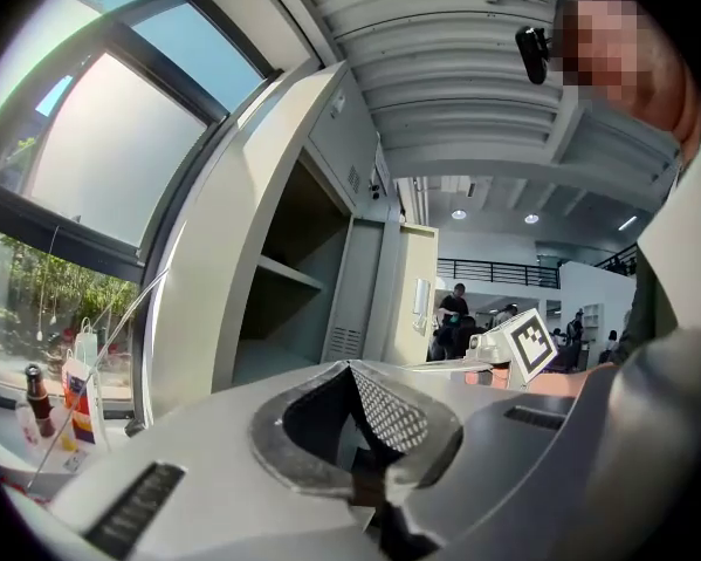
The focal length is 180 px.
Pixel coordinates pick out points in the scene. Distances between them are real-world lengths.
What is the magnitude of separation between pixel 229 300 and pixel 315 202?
36.1cm

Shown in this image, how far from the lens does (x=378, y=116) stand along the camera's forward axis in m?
1.35

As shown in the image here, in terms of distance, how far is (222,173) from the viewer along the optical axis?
1.171 feet

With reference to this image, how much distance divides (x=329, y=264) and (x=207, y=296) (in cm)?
32.6

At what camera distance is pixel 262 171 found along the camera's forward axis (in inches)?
9.79

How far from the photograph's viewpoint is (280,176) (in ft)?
0.80

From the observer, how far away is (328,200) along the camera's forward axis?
1.433 ft

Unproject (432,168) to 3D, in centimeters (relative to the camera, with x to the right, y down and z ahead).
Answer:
(85.5, -116.1, 156.5)

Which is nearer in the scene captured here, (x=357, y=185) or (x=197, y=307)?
(x=197, y=307)

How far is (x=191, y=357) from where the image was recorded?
0.20m

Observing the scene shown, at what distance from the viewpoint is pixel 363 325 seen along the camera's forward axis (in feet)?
1.42

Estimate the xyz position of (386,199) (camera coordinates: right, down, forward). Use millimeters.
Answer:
(179, -395, 814)

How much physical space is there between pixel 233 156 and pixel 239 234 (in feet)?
1.17

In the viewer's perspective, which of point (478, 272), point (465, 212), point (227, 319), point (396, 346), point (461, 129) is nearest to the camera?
point (227, 319)

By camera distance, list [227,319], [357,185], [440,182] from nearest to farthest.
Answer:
[227,319]
[357,185]
[440,182]

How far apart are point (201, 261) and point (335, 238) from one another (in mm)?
345

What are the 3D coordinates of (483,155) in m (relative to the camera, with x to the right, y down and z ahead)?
(1.257, -1.165, 1.222)

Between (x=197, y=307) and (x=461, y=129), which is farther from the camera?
(x=461, y=129)

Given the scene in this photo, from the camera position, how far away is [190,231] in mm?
345

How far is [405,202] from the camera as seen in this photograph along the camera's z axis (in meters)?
5.28

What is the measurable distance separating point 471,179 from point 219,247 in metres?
5.67

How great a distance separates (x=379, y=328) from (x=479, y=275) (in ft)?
23.45

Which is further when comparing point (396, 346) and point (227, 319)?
point (396, 346)
